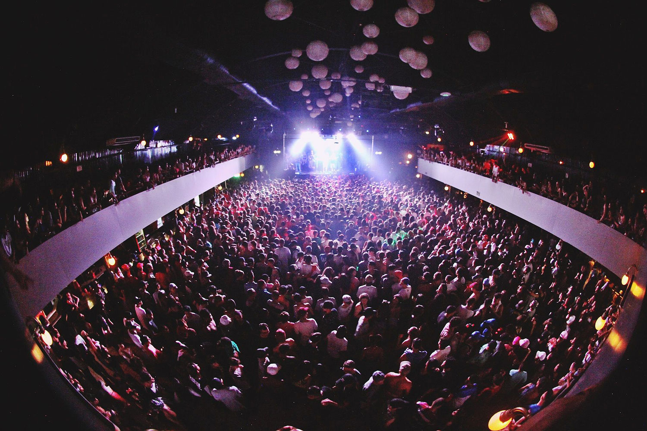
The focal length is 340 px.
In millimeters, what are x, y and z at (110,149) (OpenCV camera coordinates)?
(-5515, -1715, 8680)

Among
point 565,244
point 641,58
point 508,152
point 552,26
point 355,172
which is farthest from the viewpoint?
point 355,172

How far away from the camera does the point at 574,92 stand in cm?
583

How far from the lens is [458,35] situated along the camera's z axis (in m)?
6.14

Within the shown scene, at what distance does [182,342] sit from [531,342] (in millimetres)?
5967

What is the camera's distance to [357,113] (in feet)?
60.6

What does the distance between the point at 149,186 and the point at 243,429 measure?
265 inches

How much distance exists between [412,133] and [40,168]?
71.2 feet

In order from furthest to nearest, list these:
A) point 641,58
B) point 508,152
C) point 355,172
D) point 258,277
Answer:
1. point 355,172
2. point 508,152
3. point 258,277
4. point 641,58

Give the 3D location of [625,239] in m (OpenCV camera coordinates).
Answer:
(5.24, 0.42, 5.81)

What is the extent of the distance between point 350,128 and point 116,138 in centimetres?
1702

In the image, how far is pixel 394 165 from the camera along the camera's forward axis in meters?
25.1

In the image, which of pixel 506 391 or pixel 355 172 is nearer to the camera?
pixel 506 391

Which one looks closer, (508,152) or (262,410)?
(262,410)

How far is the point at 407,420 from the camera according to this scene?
4.04 metres

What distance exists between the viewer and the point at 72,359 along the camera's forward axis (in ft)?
13.4

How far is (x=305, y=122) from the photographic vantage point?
23.5 meters

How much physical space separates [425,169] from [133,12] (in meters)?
18.2

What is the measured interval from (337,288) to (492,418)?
168 inches

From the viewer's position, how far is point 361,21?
5.99 meters

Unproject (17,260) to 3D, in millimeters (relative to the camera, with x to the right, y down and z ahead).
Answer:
(-3481, 518, 3811)

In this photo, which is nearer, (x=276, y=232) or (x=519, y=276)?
(x=519, y=276)

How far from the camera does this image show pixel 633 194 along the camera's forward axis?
6727mm
